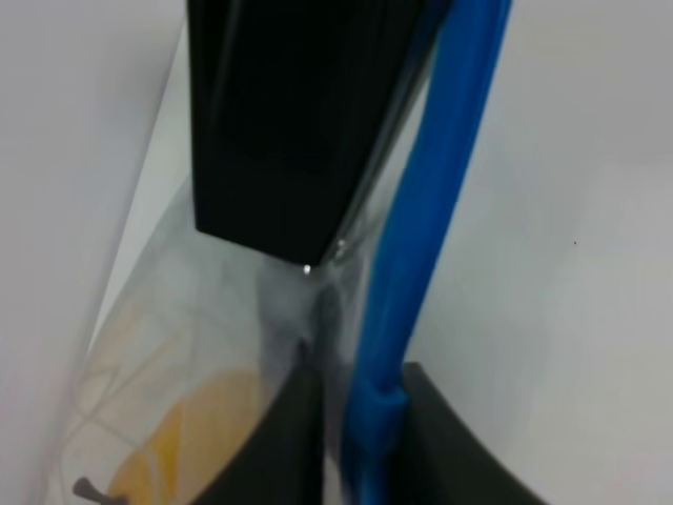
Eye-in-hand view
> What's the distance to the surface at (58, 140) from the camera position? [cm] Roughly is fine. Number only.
32
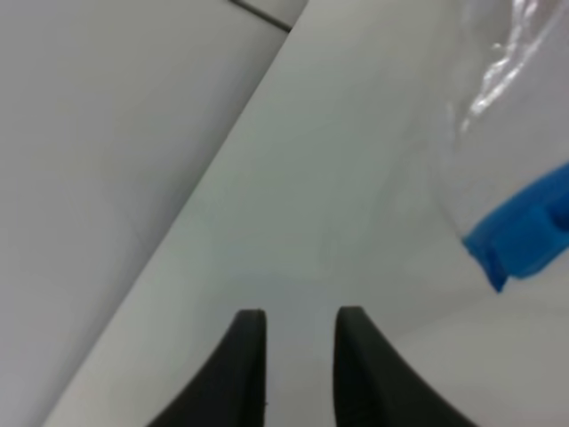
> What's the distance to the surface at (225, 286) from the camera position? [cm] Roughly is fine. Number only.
22
